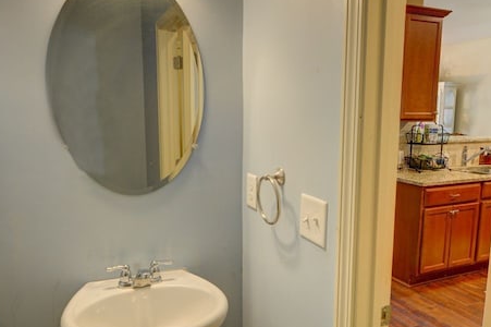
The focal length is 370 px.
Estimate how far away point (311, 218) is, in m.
1.007
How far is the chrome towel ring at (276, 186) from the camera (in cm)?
119.4
